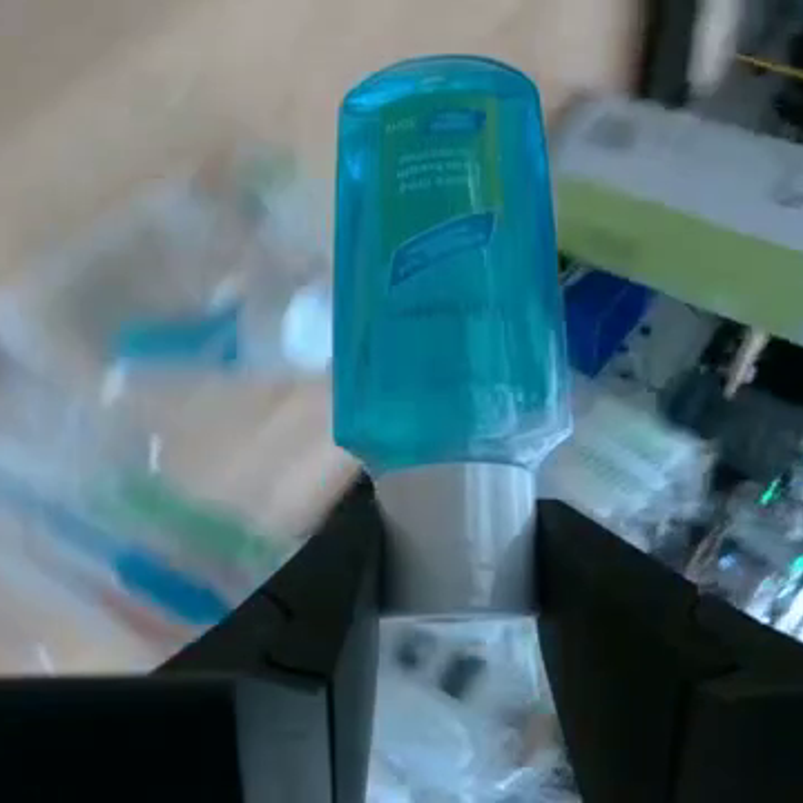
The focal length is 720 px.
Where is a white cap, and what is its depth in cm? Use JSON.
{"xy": [460, 505], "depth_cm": 9.3}
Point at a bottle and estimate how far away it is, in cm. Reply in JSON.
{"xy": [451, 353], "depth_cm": 9.4}
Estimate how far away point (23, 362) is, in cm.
23.8
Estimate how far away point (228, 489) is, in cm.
36.0
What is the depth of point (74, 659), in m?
0.32
